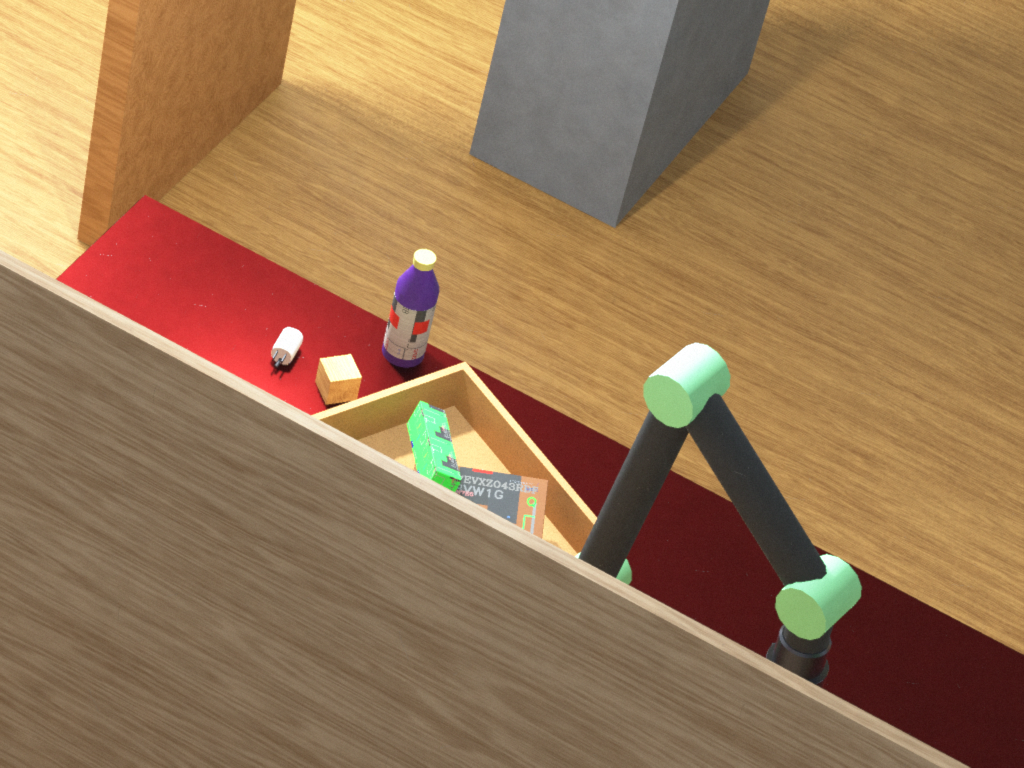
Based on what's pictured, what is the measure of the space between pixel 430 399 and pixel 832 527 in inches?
49.58

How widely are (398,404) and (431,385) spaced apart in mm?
54

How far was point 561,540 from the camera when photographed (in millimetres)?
4635

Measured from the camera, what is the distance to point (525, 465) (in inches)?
183.74

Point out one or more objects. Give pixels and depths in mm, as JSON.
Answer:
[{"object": "plug", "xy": [286, 346], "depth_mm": 4758}, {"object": "cube", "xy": [338, 379], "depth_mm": 4711}]

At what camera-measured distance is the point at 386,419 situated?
470.3cm

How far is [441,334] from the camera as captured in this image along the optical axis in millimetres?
5943

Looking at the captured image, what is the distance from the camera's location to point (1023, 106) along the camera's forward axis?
6702 millimetres

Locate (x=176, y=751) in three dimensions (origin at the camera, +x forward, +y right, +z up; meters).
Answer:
(4.387, -0.427, -0.468)

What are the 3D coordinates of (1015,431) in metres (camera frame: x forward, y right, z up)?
(6.041, 0.883, -0.083)

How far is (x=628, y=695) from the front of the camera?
154.02 inches

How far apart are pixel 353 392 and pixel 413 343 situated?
0.116m

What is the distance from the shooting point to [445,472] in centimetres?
449.3

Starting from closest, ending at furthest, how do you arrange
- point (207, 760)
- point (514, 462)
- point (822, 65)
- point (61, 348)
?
point (61, 348) < point (207, 760) < point (514, 462) < point (822, 65)

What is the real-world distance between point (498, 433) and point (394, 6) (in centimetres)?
202.6

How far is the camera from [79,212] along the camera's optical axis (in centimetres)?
599.0

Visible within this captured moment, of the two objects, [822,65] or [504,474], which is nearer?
[504,474]

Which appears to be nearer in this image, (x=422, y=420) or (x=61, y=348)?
(x=61, y=348)
